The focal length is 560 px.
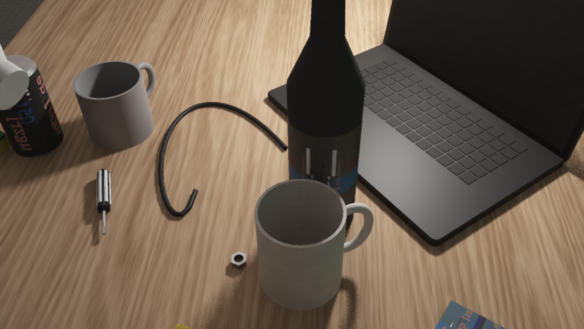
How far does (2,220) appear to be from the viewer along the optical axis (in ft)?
2.18

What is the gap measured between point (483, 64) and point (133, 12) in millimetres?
627

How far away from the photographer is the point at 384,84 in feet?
2.72

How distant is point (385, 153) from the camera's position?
0.72 metres

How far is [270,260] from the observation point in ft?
1.73

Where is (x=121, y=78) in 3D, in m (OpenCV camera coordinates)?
(-0.236, -0.118, 0.772)

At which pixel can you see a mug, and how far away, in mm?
(117, 112), 710 mm

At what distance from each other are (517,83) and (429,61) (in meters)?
0.15

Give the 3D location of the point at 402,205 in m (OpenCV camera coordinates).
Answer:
(0.129, 0.048, 0.654)

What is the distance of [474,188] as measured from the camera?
67.3 cm

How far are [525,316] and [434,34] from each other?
431 mm

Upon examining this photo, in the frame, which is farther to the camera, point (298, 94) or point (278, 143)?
point (278, 143)

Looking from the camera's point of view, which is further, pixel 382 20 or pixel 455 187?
pixel 382 20

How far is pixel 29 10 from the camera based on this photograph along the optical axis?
229.6cm

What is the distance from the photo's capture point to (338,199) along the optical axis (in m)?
0.54

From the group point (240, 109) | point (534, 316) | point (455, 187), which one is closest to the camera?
point (534, 316)

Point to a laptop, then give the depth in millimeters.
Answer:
(467, 106), 789 millimeters

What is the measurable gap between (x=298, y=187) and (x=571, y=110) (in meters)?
0.36

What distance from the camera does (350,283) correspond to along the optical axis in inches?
23.29
